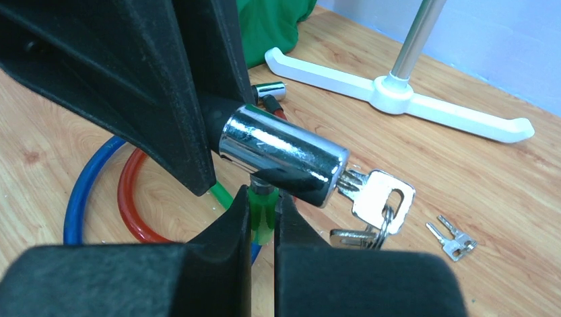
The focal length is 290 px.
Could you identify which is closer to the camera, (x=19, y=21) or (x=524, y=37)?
(x=19, y=21)

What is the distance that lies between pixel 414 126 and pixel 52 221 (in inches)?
16.31

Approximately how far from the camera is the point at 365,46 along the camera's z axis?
1.750ft

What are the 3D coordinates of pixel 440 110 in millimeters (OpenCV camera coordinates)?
(216, -66, 389)

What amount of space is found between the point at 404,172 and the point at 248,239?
0.293 meters

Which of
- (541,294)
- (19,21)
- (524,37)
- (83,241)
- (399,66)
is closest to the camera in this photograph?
(19,21)

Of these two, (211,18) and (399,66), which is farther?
(399,66)

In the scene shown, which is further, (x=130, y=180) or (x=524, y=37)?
(x=524, y=37)

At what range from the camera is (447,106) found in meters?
0.396

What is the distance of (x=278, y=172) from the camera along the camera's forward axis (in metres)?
0.090

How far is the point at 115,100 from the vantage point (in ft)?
0.321

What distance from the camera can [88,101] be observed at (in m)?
0.098

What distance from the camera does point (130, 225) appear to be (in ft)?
0.770

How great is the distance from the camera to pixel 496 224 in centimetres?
30.2

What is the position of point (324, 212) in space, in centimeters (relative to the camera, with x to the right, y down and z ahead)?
(4.3, 5.2, 28.3)

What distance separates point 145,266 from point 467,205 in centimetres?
35.8

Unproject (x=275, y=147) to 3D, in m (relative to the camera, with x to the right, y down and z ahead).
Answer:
(-0.002, -0.004, 0.089)

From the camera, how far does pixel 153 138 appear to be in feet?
0.331

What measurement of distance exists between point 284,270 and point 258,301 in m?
0.079

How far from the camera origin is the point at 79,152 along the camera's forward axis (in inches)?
11.32

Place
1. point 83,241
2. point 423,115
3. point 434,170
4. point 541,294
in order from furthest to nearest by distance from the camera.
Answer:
point 423,115 → point 434,170 → point 541,294 → point 83,241

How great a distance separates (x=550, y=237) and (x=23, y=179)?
0.520 meters

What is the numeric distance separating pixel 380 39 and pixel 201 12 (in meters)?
0.554
